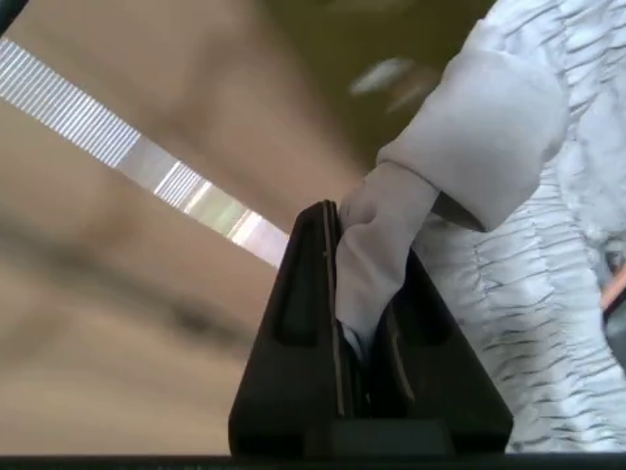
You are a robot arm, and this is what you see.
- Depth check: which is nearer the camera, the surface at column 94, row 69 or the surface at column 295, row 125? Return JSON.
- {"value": "surface at column 94, row 69"}
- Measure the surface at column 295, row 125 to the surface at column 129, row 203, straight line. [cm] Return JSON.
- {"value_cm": 27.6}
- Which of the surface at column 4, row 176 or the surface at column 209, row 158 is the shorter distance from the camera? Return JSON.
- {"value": "surface at column 4, row 176"}
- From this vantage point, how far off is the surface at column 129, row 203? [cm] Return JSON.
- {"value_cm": 58.6}
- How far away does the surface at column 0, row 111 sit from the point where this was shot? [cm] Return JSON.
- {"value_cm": 46.6}
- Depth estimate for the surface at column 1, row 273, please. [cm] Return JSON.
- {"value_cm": 54.6}
